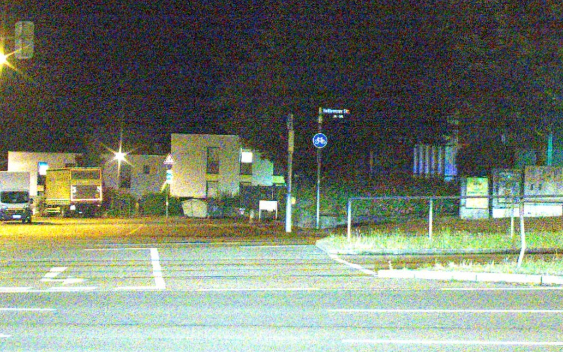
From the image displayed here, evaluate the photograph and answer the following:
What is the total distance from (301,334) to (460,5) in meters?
42.8

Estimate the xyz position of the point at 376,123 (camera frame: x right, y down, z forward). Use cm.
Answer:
(301, -166, 5915)

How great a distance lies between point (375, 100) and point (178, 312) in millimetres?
38350

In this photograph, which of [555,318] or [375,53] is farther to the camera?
[375,53]

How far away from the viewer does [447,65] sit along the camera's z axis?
5805 cm

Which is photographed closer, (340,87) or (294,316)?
(294,316)

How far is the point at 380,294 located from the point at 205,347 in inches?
244

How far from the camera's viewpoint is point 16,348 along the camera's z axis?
52.8 feet

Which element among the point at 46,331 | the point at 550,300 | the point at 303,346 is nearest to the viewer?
the point at 303,346

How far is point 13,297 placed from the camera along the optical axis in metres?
22.6

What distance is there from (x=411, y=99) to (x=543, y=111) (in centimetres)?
690

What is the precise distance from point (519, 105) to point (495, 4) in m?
2.95

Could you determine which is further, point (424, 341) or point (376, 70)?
point (376, 70)

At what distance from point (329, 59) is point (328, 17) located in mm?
1823

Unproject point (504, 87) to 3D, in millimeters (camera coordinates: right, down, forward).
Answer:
(6448, -2539, 54246)

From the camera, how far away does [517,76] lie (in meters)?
55.0

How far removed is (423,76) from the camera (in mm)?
57916

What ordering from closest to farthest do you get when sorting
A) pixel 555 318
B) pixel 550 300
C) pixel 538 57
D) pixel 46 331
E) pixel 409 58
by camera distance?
1. pixel 46 331
2. pixel 555 318
3. pixel 550 300
4. pixel 538 57
5. pixel 409 58

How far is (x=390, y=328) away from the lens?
723 inches

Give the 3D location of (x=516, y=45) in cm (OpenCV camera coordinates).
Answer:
(638, -352, 5099)

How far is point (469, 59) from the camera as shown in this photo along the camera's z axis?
60178 mm

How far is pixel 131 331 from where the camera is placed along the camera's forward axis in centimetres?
1795

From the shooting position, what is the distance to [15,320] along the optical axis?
62.6 feet
